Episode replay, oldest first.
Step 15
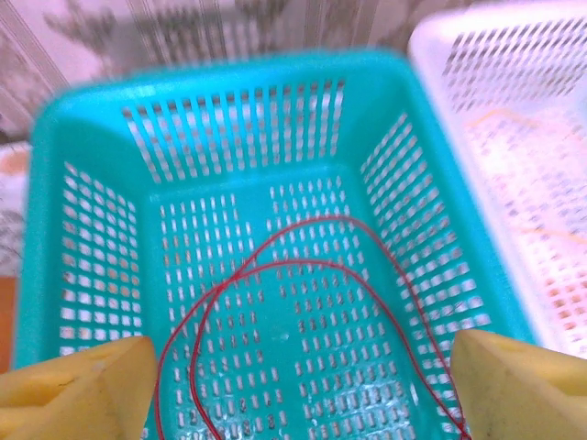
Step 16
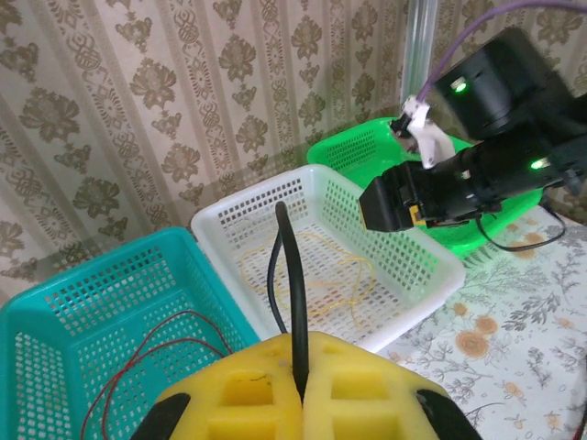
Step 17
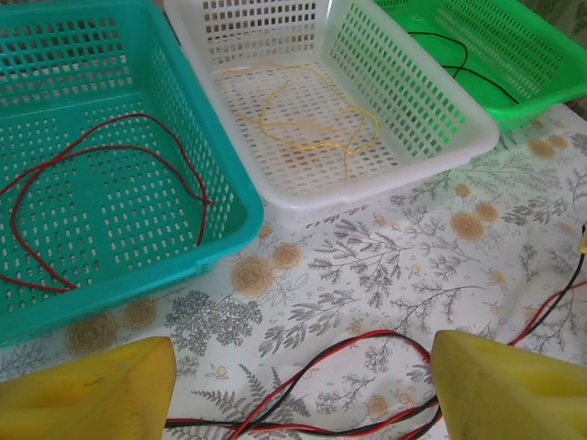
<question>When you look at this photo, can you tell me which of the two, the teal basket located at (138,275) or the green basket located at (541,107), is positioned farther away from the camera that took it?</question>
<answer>The green basket, I'd say.</answer>
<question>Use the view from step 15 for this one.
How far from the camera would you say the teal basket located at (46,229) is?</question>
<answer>Estimated at 198 millimetres.</answer>
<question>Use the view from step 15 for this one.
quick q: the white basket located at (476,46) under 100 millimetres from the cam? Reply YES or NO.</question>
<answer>NO</answer>
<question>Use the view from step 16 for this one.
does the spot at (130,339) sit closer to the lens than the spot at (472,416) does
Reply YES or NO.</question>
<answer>NO</answer>
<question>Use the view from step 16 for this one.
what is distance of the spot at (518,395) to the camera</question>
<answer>Around 425 millimetres.</answer>
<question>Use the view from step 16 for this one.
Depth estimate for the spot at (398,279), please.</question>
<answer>I'd say 547 millimetres.</answer>
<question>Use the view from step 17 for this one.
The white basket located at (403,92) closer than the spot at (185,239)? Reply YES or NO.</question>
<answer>NO</answer>
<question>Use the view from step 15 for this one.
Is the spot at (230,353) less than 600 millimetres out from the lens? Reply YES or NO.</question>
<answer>YES</answer>
